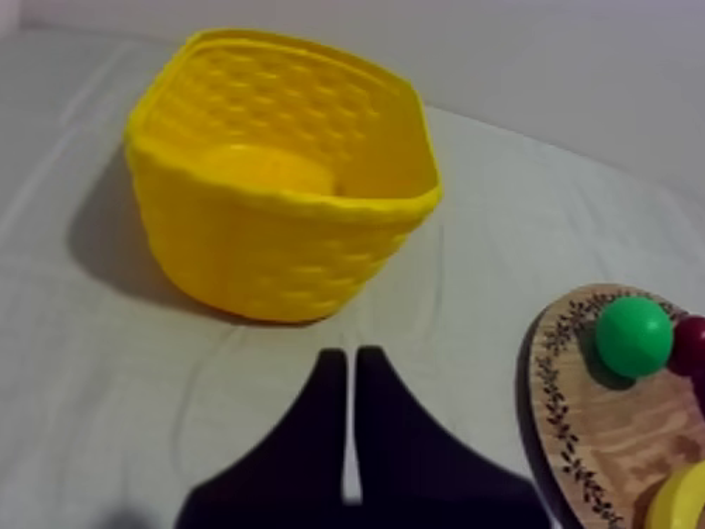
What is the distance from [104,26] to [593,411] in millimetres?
733

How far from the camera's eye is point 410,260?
471mm

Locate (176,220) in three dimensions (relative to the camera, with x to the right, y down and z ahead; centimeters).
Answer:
(-10.3, -2.6, 30.6)

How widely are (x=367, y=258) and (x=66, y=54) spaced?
1.777 feet

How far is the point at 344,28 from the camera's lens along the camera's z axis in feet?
2.128

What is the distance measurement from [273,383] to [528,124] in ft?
1.826

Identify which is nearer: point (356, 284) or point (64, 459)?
point (64, 459)

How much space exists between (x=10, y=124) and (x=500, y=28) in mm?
594

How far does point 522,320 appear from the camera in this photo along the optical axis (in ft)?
1.465

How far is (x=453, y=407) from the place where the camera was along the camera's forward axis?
35.9 centimetres

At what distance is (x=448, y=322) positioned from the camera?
423mm

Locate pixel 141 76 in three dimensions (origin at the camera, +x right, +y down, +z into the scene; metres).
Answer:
(-0.255, -0.228, 0.596)

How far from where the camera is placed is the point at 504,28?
2.095 ft

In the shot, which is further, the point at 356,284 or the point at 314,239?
the point at 356,284

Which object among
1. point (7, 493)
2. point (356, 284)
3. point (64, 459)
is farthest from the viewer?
point (356, 284)

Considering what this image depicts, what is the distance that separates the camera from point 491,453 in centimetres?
33.3

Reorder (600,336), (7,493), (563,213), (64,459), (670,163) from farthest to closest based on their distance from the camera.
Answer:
1. (670,163)
2. (563,213)
3. (600,336)
4. (64,459)
5. (7,493)

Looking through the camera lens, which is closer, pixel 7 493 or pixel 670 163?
pixel 7 493

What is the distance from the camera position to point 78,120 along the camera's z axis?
1.653 ft

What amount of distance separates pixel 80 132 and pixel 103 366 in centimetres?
29.1

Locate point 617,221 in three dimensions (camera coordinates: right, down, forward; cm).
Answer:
(33.7, -5.5, 63.4)

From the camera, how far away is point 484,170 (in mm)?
630

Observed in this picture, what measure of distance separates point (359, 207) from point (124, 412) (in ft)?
0.594
